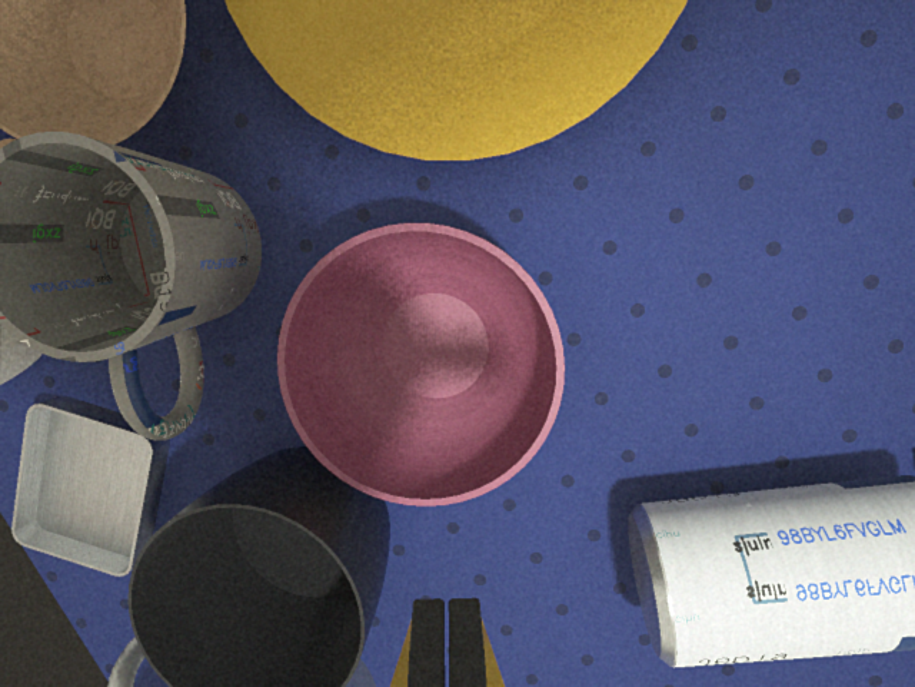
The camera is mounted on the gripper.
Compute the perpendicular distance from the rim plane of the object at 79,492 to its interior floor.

1.4 centimeters

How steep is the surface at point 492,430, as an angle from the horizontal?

54°

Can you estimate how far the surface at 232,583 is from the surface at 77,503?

10.0 centimeters

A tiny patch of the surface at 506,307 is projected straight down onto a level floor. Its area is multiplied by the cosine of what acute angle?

45°

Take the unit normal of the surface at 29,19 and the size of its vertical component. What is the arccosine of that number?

51°

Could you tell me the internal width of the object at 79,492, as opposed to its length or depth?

6.4 centimeters

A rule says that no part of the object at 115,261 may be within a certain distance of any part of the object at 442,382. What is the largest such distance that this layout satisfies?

3.3 centimeters

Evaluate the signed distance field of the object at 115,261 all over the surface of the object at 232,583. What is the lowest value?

2.7 centimeters

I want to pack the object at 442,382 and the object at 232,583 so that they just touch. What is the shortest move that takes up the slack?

1.2 centimeters

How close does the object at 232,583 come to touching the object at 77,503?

3.7 centimeters

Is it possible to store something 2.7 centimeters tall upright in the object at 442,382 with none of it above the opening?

Yes

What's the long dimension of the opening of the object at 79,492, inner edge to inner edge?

7.8 centimeters

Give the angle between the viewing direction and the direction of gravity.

12°

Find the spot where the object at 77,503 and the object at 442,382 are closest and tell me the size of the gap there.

9.6 centimeters

